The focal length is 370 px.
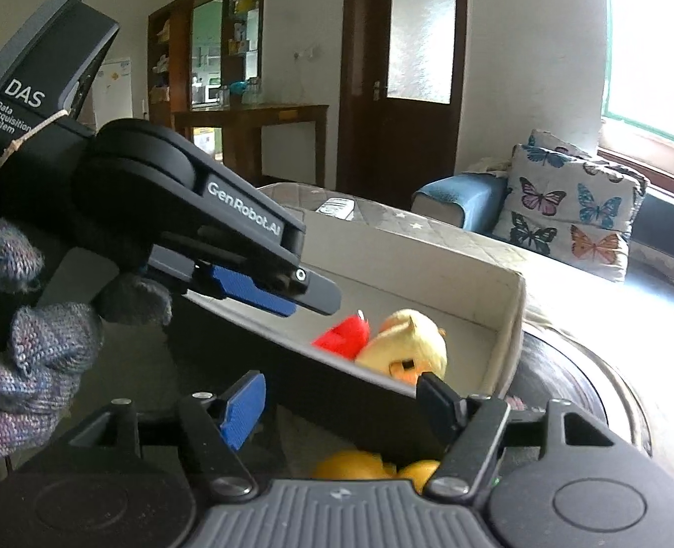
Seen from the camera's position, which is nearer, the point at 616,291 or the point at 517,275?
the point at 517,275

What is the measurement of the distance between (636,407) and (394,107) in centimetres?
237.4

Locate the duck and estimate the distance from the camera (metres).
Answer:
(405, 347), 0.239 metres

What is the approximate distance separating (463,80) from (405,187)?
0.83 m

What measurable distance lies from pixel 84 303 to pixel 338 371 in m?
0.13

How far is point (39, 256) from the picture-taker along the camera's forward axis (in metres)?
0.09

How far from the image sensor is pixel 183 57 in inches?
139.15

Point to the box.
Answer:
[507,313]

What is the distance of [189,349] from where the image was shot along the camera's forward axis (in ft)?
0.95

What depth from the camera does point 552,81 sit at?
143.8cm

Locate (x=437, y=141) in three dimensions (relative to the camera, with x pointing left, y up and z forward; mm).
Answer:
(-618, 825, 2136)

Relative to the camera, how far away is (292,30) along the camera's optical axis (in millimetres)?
2275

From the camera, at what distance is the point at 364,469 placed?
0.16 meters

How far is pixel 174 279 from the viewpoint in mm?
179

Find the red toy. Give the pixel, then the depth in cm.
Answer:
[343,338], 25.4 cm

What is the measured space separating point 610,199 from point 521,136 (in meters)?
0.63

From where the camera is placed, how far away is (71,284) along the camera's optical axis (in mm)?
106

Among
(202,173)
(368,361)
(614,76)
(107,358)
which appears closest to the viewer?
(202,173)

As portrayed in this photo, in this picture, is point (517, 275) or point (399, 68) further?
point (399, 68)

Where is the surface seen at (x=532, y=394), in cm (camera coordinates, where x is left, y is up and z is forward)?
(-16.5, -10.0, 27.0)
